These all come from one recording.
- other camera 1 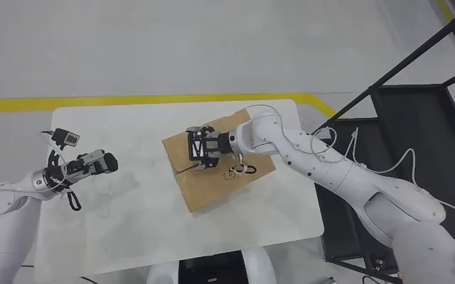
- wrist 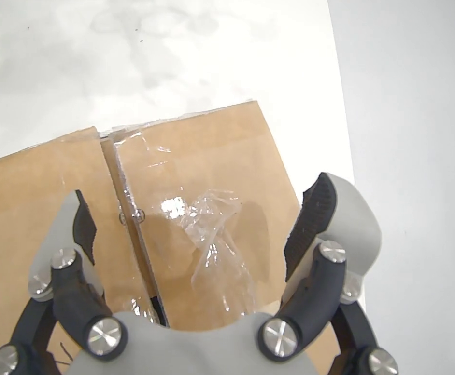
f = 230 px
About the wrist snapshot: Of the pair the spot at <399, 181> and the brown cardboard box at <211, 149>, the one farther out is the spot at <399, 181>.
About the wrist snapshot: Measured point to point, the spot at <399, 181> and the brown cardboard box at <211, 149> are 128 centimeters apart.
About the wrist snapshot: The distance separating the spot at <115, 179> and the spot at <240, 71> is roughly 30 centimeters.
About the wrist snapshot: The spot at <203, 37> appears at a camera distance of 36 centimeters.
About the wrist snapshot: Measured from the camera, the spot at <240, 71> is 37 centimeters away.
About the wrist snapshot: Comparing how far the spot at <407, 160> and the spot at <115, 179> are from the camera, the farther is the spot at <407, 160>.
